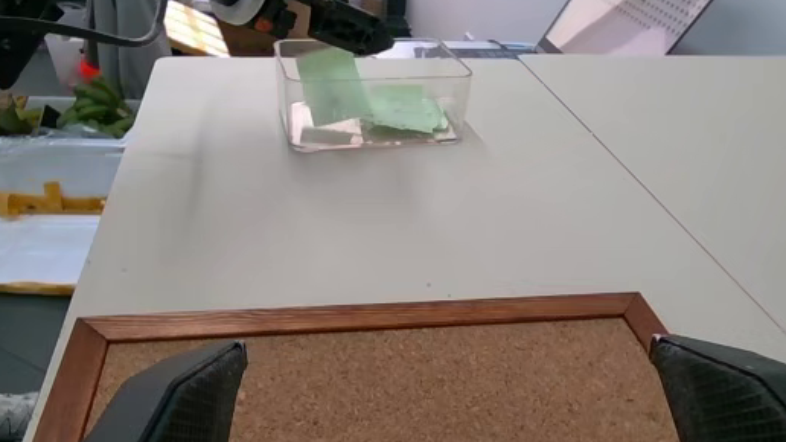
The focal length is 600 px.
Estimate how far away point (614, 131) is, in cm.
50.0
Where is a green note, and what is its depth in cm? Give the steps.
Location: (334, 96)
Endpoints: (303, 93), (359, 79)
Apparent size = sqrt((359 - 303)^2 + (93 - 79)^2) = 58 px
True size ≈ 4.4 cm
Distance = focal length * true size / apparent size = 600 * 4.4 / 58 = 45.5 cm
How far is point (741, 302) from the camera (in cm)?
33.2
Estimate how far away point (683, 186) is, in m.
0.432
